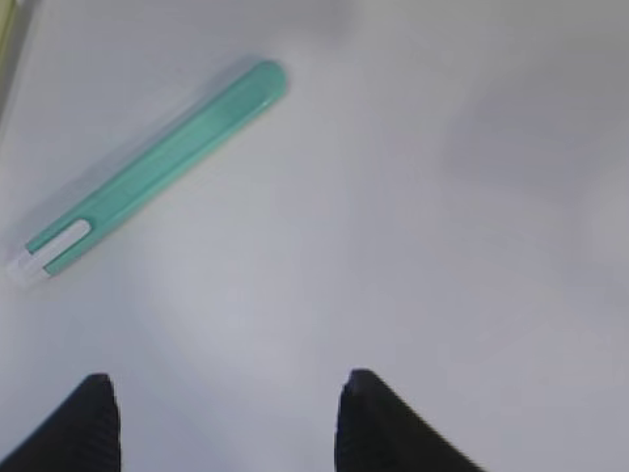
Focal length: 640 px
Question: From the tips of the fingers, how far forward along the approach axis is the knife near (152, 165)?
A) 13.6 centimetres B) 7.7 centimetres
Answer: A

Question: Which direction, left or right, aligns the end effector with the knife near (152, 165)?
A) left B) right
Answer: A

